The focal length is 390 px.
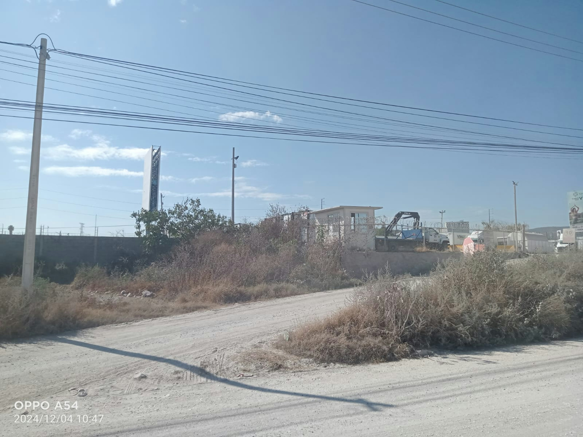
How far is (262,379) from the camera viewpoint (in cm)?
661

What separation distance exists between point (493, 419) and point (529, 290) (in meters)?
6.25

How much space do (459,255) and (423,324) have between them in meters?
11.1

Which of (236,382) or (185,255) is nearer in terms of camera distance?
(236,382)

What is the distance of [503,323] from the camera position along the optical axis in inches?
356

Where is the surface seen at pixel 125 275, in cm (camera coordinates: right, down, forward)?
(-771, 266, 1812)

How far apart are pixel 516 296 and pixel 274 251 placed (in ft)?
40.2

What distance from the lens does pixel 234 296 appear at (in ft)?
49.3

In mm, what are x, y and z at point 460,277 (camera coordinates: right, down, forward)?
(4411, 1542, 10188)

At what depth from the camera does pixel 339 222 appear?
2097cm

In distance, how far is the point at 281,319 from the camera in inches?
438

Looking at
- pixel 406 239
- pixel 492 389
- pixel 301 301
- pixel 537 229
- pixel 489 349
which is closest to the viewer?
pixel 492 389

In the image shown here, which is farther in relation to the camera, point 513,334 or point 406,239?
point 406,239

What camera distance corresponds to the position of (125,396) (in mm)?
5922

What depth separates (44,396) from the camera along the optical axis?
5945 millimetres

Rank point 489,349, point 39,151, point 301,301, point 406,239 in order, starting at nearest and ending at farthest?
1. point 489,349
2. point 39,151
3. point 301,301
4. point 406,239

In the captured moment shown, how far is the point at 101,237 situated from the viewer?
840 inches

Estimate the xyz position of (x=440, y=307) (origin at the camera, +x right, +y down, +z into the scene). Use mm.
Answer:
(3362, 1999, 8789)

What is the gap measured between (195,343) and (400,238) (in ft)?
65.6

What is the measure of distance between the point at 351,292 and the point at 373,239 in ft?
35.8

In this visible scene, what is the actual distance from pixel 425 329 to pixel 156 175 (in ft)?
74.2

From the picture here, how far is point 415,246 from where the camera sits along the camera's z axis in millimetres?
25438
